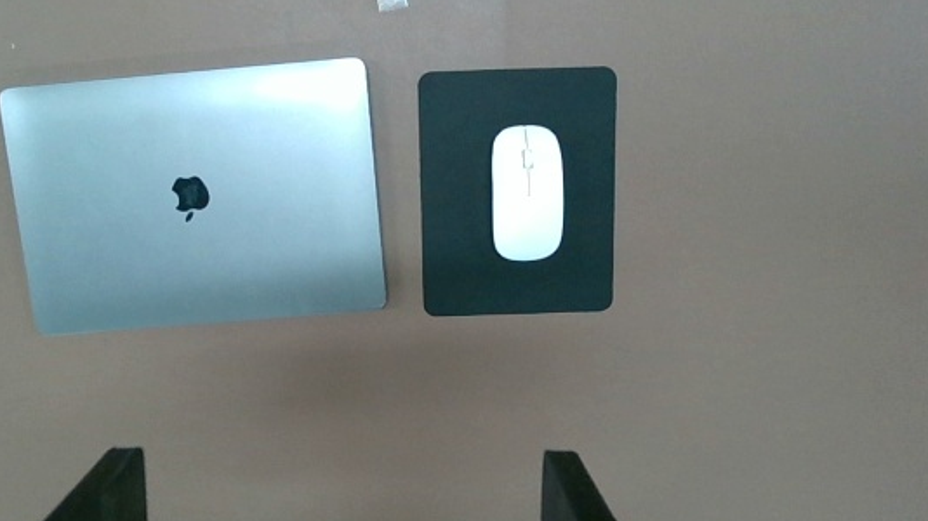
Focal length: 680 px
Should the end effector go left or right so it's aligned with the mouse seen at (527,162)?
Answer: right
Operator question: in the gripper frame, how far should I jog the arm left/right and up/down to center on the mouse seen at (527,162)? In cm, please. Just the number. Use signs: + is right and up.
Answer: 12.6, 6.9
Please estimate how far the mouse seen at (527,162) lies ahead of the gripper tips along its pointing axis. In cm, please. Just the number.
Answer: 40.4
